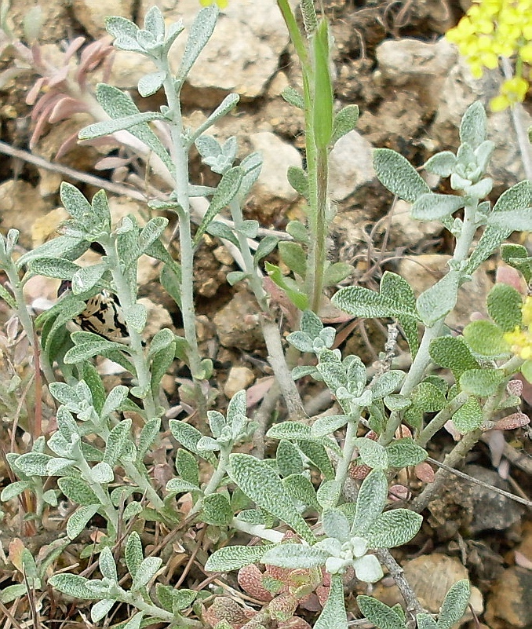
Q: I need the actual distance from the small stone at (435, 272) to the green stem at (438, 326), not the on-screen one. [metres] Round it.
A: They're about 0.05 metres apart.
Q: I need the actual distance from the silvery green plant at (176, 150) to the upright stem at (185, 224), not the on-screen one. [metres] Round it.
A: They're about 0.01 metres apart.
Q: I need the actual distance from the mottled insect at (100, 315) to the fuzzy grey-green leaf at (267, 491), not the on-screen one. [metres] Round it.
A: They're about 0.05 metres apart.
